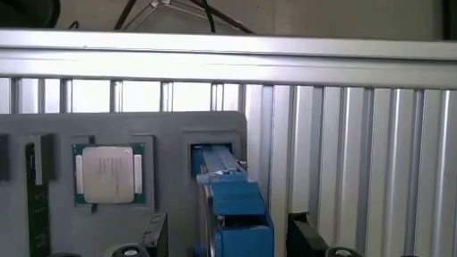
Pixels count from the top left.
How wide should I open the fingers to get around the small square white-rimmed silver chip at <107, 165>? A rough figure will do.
roughly 4 cm

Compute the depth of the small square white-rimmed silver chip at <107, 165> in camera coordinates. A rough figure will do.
Its depth is about 26 cm.

